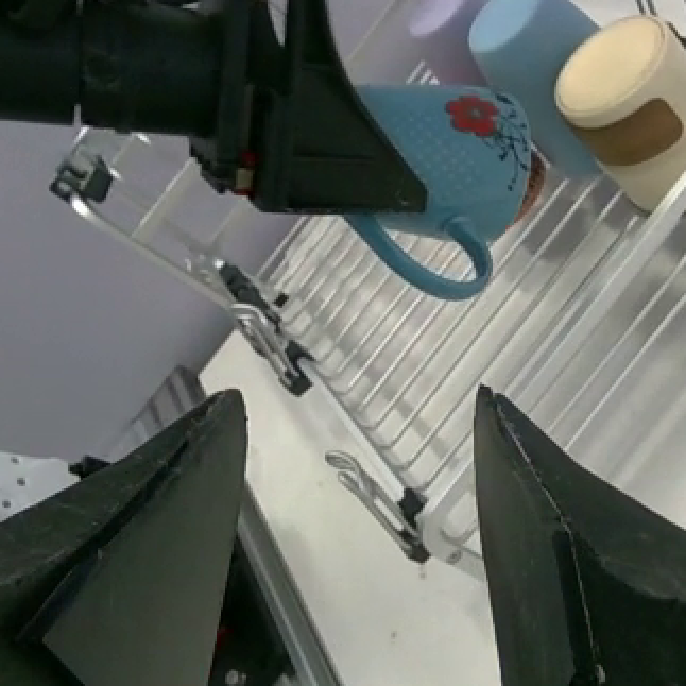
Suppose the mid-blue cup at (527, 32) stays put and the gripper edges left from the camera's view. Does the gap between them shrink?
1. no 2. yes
1.
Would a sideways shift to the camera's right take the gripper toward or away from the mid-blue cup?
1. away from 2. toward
2.
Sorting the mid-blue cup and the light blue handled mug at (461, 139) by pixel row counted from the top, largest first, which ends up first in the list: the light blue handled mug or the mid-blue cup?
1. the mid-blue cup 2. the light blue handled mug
2.
